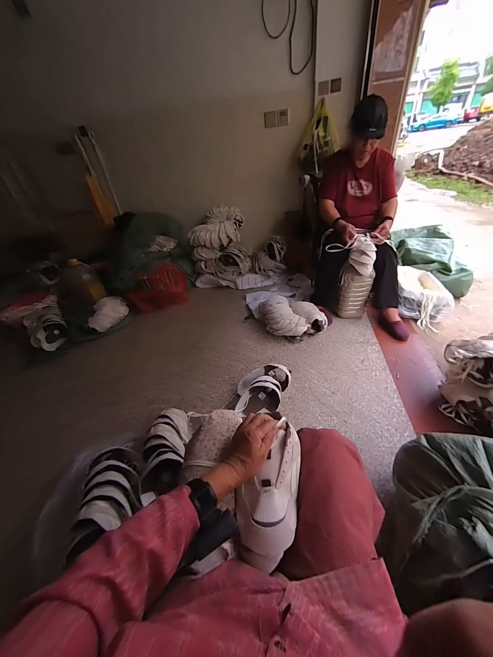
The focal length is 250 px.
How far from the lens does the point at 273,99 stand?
5.710 ft

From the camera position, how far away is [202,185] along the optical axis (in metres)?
2.30

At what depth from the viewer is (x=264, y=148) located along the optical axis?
2074 millimetres

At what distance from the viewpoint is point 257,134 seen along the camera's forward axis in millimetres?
2020

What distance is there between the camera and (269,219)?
8.047ft

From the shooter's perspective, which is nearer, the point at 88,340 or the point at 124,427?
the point at 124,427

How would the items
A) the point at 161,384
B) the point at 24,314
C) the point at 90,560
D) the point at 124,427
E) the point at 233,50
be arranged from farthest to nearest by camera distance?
the point at 233,50 → the point at 24,314 → the point at 161,384 → the point at 124,427 → the point at 90,560

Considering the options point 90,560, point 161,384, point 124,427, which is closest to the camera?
point 90,560

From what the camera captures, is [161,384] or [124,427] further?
[161,384]

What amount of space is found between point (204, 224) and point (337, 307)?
3.722ft

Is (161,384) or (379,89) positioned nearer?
(161,384)

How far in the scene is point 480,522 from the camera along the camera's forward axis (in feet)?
1.65

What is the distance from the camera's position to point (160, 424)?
0.91 m

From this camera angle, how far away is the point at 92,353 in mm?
1455

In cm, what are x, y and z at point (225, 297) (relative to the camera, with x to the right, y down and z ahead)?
(-15.5, -22.8, 181.5)

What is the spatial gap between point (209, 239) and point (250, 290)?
480mm

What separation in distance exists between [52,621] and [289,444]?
364 millimetres

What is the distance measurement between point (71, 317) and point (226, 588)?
156.2 cm

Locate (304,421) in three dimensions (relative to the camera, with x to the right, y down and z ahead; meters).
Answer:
(0.238, 0.381, 1.006)

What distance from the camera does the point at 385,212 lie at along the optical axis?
4.500 ft

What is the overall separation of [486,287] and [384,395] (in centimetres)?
149.7

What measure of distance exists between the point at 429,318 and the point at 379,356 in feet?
1.54

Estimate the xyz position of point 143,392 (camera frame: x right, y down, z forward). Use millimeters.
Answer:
(-485, 301, 1162)
